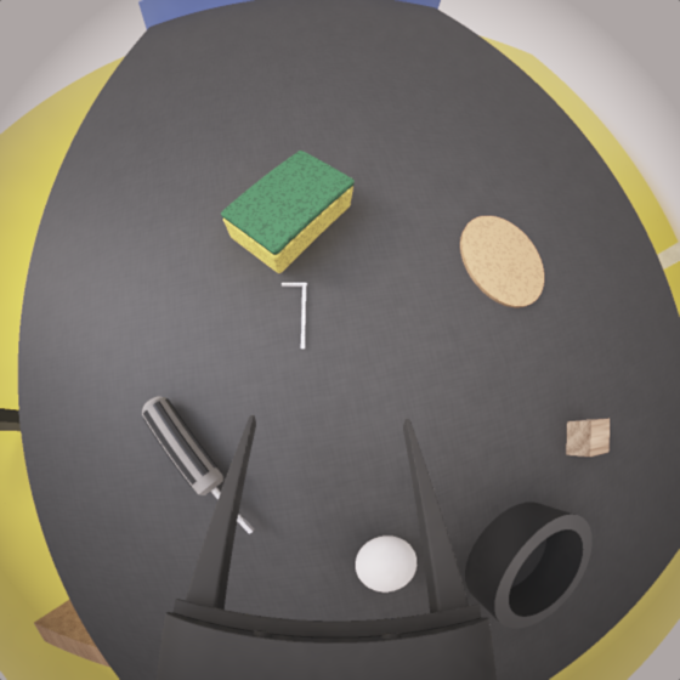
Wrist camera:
### Is the hex key at (302, 310) further back in the scene than the ball at (386, 564)?
yep

### The coaster at (502, 261) to the hex key at (302, 310), how far in cm?
17.9 centimeters

### How do the coaster at (502, 261) and the sponge at (288, 209) compare, which is closer to the camera?
the sponge

### Depth reading at the cube at (588, 437) in cm?
17.8 centimeters

### In this image, which is closer: the screwdriver at (185, 449) or pixel (90, 347)?
the screwdriver at (185, 449)

### depth of pixel (157, 180)
(Unit: cm)
23.1 centimeters

